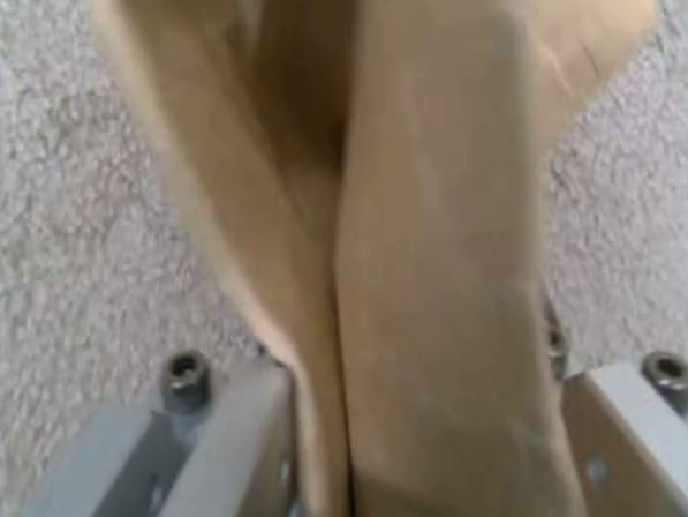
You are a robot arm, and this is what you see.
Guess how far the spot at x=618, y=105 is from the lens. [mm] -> 183
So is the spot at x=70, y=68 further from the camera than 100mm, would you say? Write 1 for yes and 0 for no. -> 1
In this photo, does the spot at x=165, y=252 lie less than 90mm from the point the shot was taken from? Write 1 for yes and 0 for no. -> 0
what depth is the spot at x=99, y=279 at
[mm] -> 153
